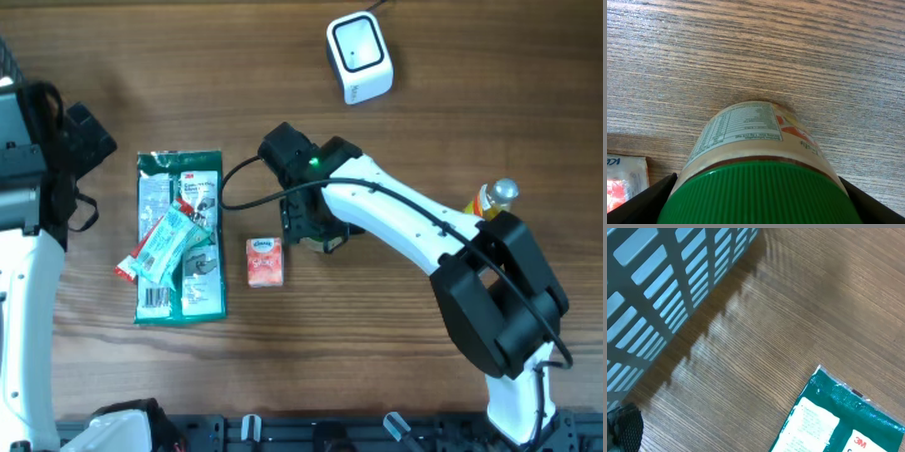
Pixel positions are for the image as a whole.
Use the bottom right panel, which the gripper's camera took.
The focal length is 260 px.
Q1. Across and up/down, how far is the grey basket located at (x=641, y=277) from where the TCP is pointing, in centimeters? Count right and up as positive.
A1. [-7.9, +3.2]

